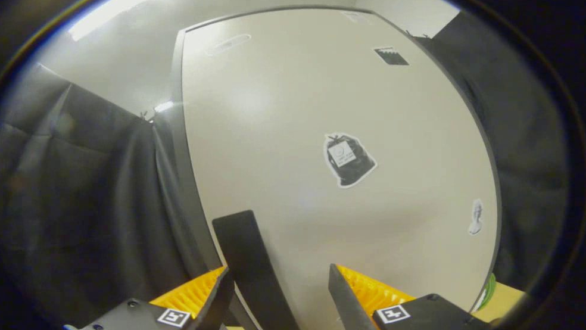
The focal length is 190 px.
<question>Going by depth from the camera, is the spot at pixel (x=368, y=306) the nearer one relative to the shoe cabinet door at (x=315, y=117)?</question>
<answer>Yes.</answer>
